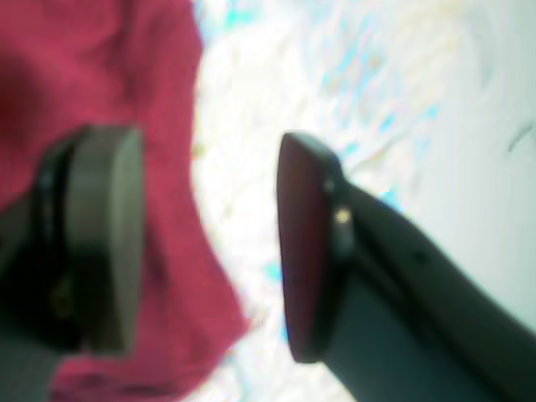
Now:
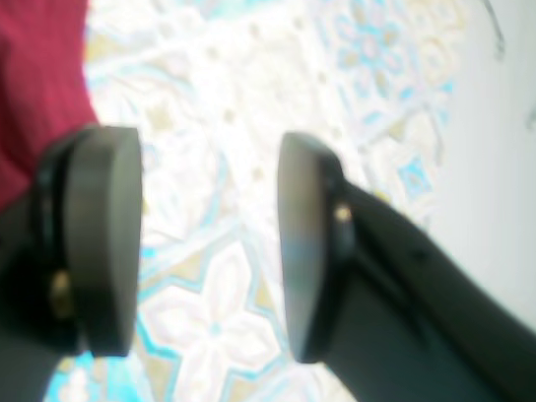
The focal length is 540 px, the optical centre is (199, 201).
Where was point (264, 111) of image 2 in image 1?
[240, 143]
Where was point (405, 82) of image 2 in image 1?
[388, 110]
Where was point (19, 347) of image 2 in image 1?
on the gripper
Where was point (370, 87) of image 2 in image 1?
[352, 116]
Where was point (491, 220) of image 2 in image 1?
[464, 252]
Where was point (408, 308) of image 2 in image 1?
on the gripper
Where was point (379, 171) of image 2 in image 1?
hidden
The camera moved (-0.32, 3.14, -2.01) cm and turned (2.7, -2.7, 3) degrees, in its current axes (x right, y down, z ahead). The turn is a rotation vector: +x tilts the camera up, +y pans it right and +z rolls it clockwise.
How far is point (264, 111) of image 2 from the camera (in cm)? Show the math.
Match in image 1: (240, 143)
Lens distortion: small
Corrected for the turn = (240, 143) rotated by (-2.7, 2.7, -3) degrees = (263, 166)
Shift in y = 166 - 111 = 55 px
Pixels from centre = 166 - 201 = -35 px
Depth = (focal length · move down - pixels from centre · move ahead) / shift = (540 · 3.14 - (-35) · (-2.01)) / 55 = (1695.6 - 70.35) / 55 = 1625.25 / 55 = 29.6 cm
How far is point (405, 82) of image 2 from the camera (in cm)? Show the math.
Match in image 1: (388, 110)
Lens distortion: small
Corrected for the turn = (388, 110) rotated by (-2.7, 2.7, -3) degrees = (411, 124)
Shift in y = 124 - 82 = 42 px
Pixels from centre = 124 - 201 = -77 px
Depth = (focal length · move down - pixels from centre · move ahead) / shift = (540 · 3.14 - (-77) · (-2.01)) / 42 = (1695.6 - 154.77) / 42 = 1540.83 / 42 = 36.7 cm
